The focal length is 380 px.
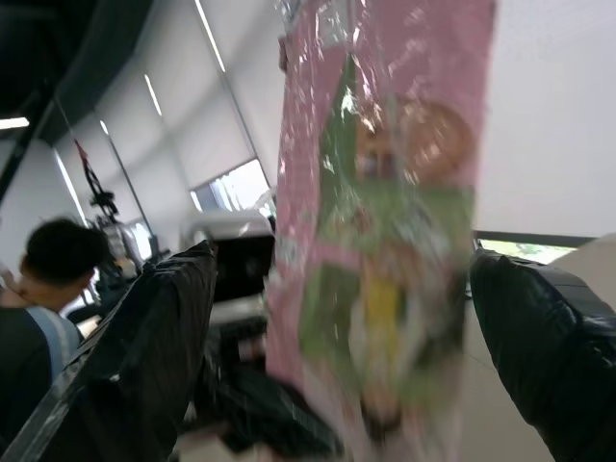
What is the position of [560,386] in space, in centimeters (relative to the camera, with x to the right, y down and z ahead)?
(4.6, 2.7, 6.6)

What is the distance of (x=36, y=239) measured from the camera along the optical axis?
2.958ft

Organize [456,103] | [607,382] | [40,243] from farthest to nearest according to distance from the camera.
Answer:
[40,243], [456,103], [607,382]

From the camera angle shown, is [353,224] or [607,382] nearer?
[607,382]

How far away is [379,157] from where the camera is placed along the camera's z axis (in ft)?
0.294

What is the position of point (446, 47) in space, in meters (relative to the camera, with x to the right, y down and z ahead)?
(0.031, -0.040, 0.081)

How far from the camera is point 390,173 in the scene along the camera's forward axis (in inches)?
3.46

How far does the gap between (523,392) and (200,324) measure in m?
0.069

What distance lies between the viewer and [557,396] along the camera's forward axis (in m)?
0.067

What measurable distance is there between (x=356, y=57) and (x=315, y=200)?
39 mm

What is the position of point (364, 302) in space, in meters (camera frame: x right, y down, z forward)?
(0.015, 0.017, 0.091)

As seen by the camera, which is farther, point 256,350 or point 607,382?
point 256,350

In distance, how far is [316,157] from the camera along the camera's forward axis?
0.108 meters

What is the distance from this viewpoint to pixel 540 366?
0.071m

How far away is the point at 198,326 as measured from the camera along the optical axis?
84mm

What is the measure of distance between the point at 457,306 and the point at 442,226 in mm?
19

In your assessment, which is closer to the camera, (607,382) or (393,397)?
(607,382)

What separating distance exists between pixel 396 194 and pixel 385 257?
1.5cm

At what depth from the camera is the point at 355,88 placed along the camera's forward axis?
0.307 ft

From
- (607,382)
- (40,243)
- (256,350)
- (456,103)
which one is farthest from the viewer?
(40,243)

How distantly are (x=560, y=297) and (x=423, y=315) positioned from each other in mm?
27

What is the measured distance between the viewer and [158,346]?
0.065m
